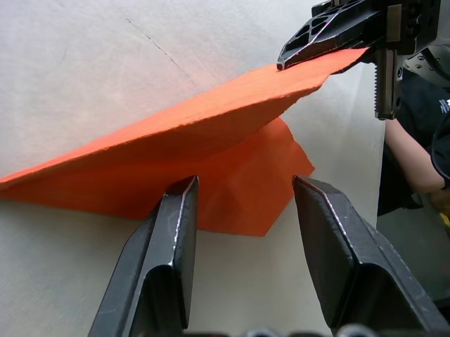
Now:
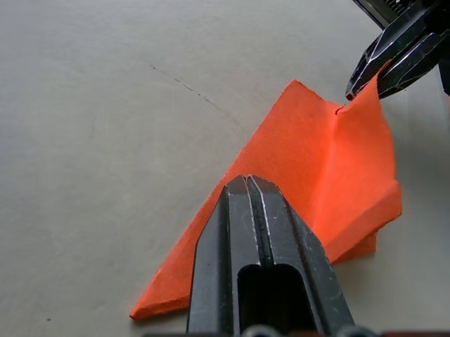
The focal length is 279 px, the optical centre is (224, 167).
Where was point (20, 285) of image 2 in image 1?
out of view
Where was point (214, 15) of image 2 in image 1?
out of view
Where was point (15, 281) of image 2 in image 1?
out of view
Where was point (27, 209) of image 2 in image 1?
out of view
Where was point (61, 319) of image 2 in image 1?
out of view
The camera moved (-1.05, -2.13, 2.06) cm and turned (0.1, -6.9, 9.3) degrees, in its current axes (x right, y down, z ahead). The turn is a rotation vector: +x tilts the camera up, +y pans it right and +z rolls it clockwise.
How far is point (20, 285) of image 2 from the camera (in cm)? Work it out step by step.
Match in image 1: out of view, so can't triangulate
Depth ≈ 6.5 cm
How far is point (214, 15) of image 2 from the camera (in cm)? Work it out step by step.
Match in image 1: out of view, so can't triangulate
Depth ≈ 17.2 cm
